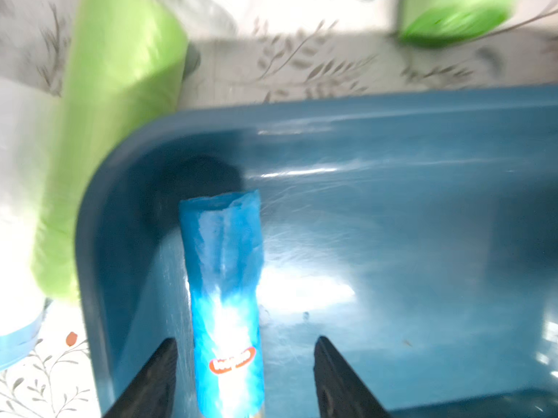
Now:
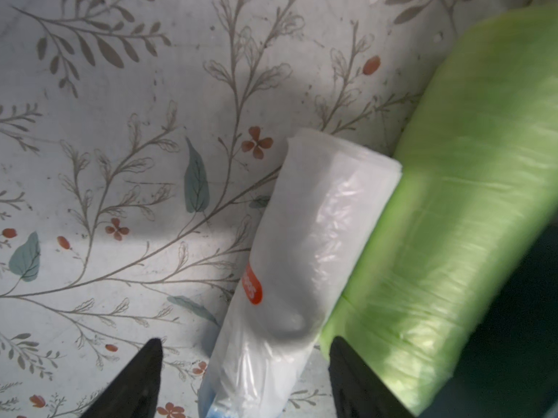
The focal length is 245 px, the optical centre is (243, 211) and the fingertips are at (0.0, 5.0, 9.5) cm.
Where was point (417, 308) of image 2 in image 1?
[58, 198]
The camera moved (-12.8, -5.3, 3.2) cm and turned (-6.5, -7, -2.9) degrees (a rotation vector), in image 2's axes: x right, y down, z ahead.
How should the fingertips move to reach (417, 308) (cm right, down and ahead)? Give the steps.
Same point in image 1: (58, 198)
Lens distortion: small
With the camera's turn undone = (58, 198) rotated by (6.5, 7, 2.9) degrees = (101, 164)
Shift in x = 101 - 417 = -316 px
Pixels from centre = 101 - 243 = -142 px
Depth = (focal length × move right - pixels from centre × move ahead) / shift = (245 × (-12.8) - (-142) × 3.2) / (-316) = (-3136 - (-454.4)) / (-316) = -2681.6 / (-316) = 8.5 cm
Right of the camera ≈ 6.1 cm
Down from the camera ≈ 3.2 cm
From the fingertips = (right, down, depth) - fingertips = (6.1, 3.2, 8.5) - (0.0, 5.0, 9.5) = (6.1, -1.8, -1.0) cm
Between the fingers? no
